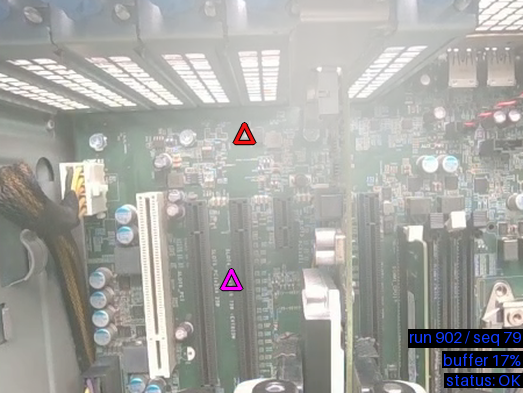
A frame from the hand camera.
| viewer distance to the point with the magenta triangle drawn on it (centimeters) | 22.3 |
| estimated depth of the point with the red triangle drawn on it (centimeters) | 22.1 |
